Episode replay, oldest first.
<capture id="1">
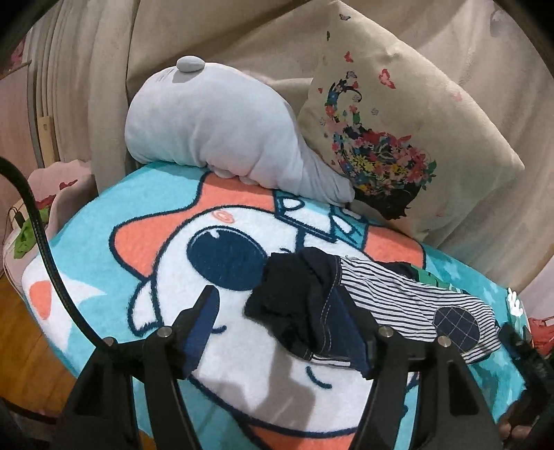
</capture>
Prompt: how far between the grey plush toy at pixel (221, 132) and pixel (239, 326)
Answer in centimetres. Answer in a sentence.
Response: My estimate is 25.4 cm.

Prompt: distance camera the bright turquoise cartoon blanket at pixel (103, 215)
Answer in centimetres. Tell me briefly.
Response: 23.6 cm, roughly.

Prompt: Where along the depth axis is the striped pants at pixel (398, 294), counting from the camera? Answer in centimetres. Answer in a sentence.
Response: It's about 23.1 cm away.

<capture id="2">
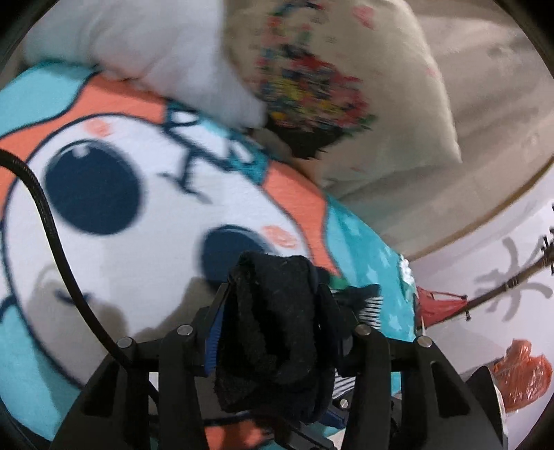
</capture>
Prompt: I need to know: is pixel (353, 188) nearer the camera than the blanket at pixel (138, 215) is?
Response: No.

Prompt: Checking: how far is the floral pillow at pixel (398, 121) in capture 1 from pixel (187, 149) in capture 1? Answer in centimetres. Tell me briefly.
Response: Roughly 31.4 cm in a straight line.

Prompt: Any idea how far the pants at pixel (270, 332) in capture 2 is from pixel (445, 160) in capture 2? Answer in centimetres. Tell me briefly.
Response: Best guess: 35.8 cm.

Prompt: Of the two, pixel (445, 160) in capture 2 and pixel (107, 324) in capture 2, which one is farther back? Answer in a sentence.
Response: That's pixel (445, 160) in capture 2.

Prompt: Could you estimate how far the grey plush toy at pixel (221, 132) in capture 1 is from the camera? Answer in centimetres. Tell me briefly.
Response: Estimated at 27.6 cm.

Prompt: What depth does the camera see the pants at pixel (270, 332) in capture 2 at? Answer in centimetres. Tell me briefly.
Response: Close to 9.7 cm.

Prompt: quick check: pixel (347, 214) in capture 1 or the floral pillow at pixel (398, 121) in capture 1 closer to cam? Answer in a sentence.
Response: It's the floral pillow at pixel (398, 121) in capture 1.

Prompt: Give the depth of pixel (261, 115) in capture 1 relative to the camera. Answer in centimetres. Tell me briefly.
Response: Looks like 26.7 cm.

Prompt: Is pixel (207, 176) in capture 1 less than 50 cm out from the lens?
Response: Yes.

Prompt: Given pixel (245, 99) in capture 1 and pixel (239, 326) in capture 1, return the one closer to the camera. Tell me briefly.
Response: Pixel (239, 326) in capture 1.

